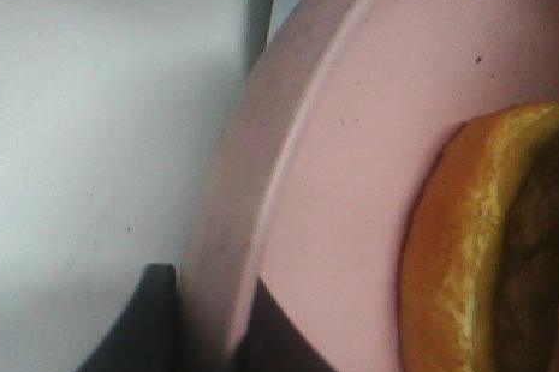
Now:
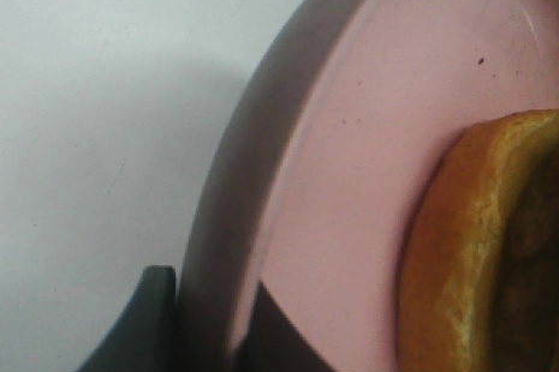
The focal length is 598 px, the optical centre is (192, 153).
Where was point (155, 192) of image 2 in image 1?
out of view
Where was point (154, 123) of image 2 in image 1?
out of view
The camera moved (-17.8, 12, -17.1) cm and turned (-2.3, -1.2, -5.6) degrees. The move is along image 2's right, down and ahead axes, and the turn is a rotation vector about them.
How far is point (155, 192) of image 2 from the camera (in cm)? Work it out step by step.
Same point in image 1: out of view, so can't triangulate
Depth ≈ 27.3 cm
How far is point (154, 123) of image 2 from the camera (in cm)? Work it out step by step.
Same point in image 1: out of view, so can't triangulate
Depth ≈ 26.8 cm
